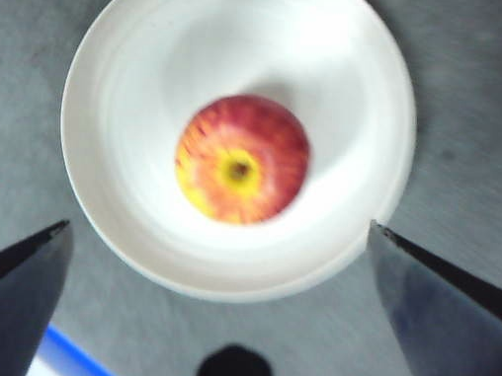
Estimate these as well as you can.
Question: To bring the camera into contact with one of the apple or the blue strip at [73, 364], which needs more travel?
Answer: the blue strip

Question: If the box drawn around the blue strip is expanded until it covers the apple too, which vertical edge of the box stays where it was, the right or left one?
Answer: left

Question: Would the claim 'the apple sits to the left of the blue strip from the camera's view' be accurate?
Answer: no

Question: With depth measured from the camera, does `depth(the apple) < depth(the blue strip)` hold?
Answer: yes

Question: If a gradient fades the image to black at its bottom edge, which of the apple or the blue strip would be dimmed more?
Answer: the blue strip

